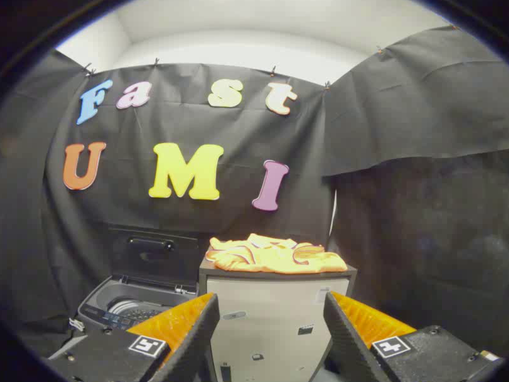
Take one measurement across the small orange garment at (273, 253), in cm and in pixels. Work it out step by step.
Actual size ≈ 34.1 cm
Edge pixels: (209, 250), (340, 257)
Size in the image = sqrt((340 - 209)^2 + (257 - 250)^2) = 131 px
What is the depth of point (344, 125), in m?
0.877
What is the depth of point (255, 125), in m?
0.973
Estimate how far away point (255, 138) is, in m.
0.985
